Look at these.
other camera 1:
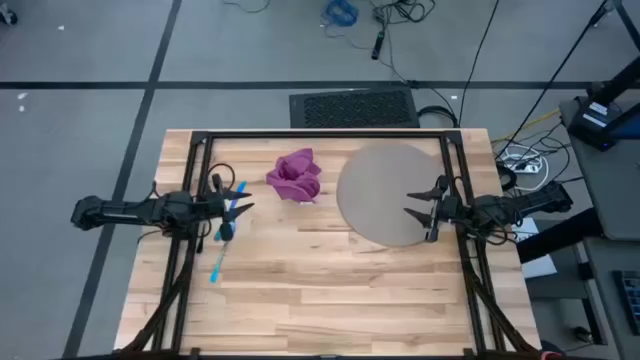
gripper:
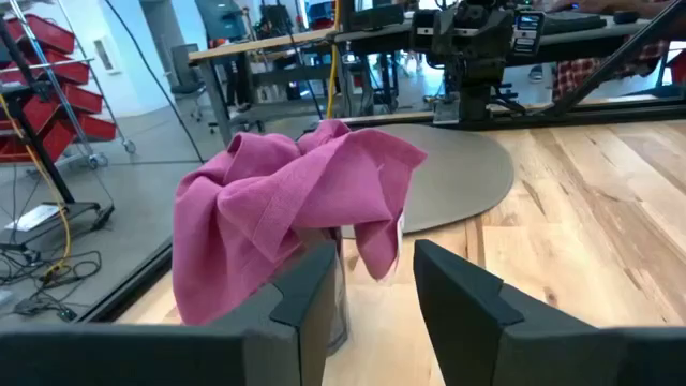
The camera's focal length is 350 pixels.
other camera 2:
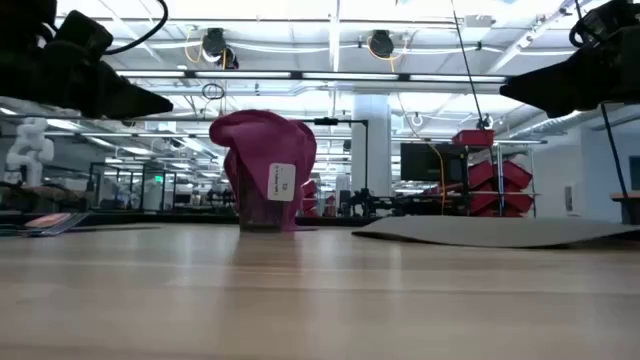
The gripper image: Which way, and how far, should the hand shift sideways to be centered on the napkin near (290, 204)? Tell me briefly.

Should be 1.5in to the left.

